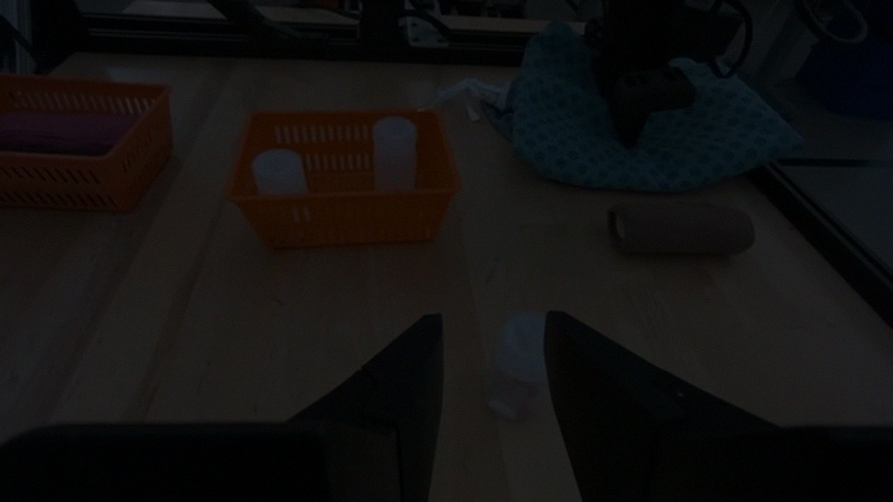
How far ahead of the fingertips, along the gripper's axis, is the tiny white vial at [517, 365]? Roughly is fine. roughly 0.09 meters
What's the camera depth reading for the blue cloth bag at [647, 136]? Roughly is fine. roughly 0.42 meters
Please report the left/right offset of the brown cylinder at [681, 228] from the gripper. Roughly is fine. right: 0.16 meters
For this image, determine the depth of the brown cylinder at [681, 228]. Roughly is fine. roughly 0.34 meters
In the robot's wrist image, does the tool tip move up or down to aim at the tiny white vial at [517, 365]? down
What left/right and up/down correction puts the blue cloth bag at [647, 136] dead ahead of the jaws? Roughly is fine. right: 0.18 meters, then up: 0.01 meters
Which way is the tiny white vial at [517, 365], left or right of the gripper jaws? right
